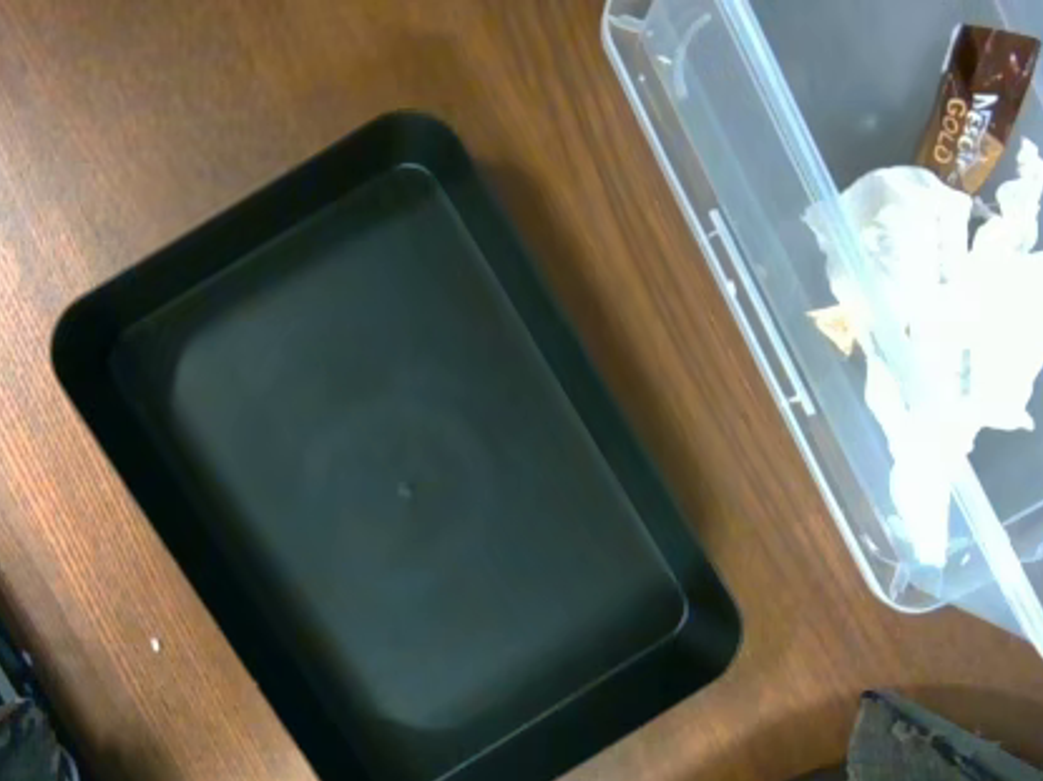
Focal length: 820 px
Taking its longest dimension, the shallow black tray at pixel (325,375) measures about 0.284 metres.
